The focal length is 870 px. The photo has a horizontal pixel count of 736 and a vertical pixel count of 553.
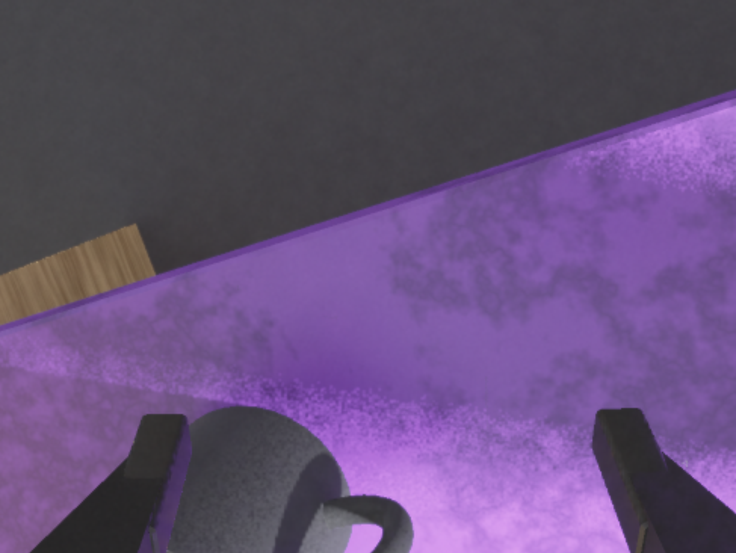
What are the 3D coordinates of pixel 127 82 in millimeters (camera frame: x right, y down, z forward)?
(-307, -248, 1099)

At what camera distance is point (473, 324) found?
29.7cm

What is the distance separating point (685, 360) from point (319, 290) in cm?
12.4

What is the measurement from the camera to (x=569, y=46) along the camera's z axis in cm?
94.7

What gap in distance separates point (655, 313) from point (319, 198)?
811 millimetres

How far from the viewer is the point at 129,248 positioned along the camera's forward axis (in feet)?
3.675

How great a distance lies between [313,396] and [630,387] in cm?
11.2

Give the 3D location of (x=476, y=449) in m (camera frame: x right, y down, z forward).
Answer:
(0.038, 0.061, 0.309)

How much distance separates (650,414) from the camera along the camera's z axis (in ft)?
0.948

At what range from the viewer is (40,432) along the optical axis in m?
0.360

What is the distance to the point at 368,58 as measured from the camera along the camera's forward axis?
1009mm

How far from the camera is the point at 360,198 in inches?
41.56

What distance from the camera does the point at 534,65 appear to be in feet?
3.156
